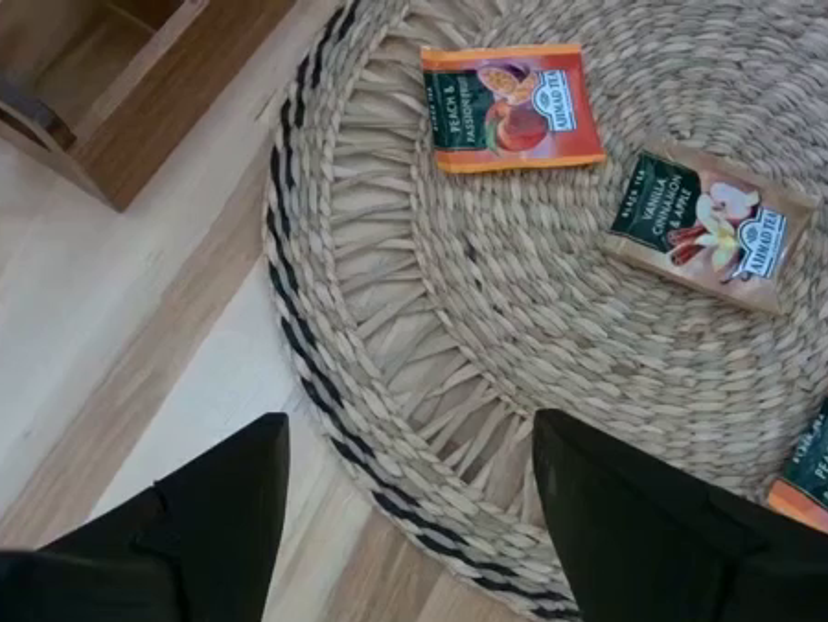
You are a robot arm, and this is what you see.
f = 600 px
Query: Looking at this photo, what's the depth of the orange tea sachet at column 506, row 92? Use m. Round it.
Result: 0.27
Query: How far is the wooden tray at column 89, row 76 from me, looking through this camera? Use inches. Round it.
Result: 11
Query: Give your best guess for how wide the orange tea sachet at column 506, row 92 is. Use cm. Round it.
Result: 7
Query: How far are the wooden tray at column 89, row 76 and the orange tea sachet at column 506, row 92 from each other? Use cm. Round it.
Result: 19
